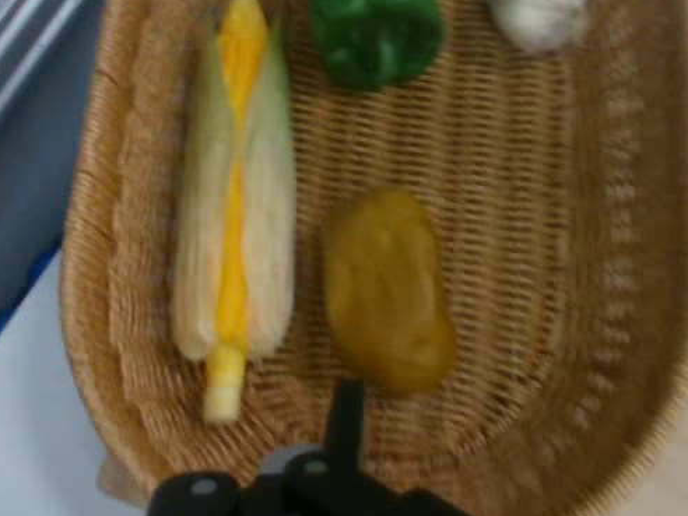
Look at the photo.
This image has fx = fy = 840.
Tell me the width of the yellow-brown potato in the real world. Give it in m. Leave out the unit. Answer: 0.052
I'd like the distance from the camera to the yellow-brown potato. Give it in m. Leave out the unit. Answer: 0.361
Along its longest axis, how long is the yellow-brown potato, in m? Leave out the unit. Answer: 0.090
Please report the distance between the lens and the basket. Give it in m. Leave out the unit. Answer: 0.381
